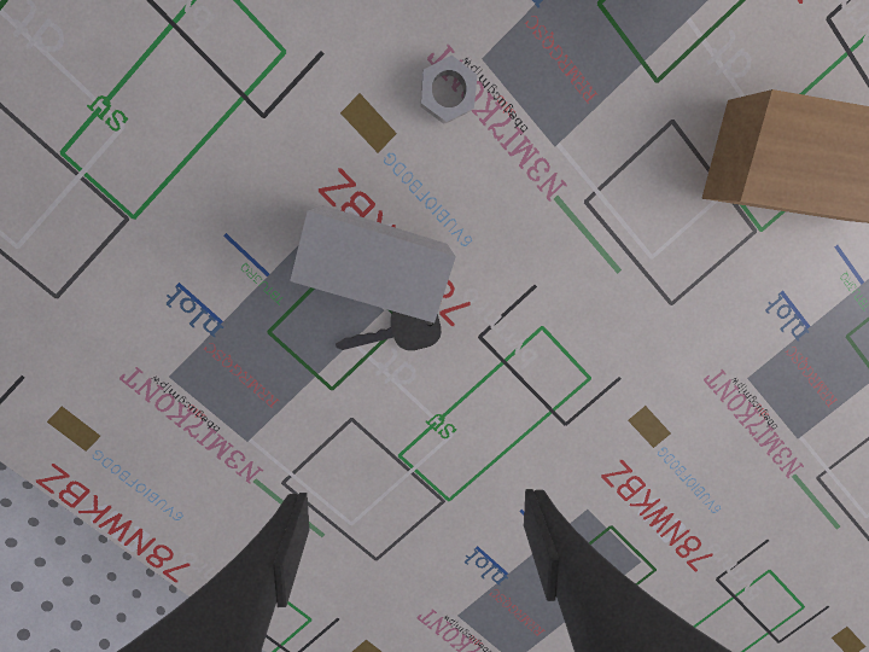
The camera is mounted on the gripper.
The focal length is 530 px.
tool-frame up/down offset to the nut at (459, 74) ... Up 143 millimeters.
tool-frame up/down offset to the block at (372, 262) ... Up 59 millimeters.
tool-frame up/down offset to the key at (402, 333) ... Up 12 millimeters.
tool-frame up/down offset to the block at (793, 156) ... Up 106 millimeters.
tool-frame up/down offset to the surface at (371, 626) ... Down 189 millimeters.
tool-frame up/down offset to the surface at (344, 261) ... Up 60 millimeters.
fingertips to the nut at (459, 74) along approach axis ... 137 millimeters.
